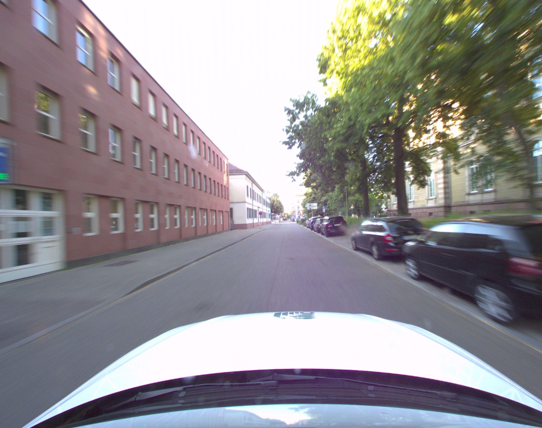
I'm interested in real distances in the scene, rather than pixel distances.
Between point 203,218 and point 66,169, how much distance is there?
14.2 metres

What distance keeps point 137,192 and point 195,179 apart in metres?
8.31

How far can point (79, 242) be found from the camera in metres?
9.06

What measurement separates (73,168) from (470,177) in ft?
40.8

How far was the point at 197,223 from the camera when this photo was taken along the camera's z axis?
20813 mm

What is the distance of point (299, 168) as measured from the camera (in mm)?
17728

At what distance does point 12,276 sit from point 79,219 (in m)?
2.45

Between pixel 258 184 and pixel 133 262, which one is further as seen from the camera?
pixel 258 184

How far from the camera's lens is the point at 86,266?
8973 mm

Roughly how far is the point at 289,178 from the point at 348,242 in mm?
6903

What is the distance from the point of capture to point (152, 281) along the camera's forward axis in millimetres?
6826

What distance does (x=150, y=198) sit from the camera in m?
13.7

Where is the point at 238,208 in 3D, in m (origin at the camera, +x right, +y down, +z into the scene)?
(-4.65, -0.80, 37.39)

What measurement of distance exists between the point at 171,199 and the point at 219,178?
12565 mm

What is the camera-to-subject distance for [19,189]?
7.45 m

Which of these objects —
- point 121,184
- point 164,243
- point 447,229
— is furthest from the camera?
point 164,243

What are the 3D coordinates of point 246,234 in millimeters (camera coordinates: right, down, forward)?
(-2343, 2032, 25157)

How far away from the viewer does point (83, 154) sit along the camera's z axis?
370 inches

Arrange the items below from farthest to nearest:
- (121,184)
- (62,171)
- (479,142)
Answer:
(121,184), (62,171), (479,142)

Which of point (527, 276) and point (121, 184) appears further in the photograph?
point (121, 184)

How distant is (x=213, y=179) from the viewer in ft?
85.3

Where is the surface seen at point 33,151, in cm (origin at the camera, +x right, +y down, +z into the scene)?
(-666, -174, 765)

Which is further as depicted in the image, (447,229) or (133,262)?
(133,262)
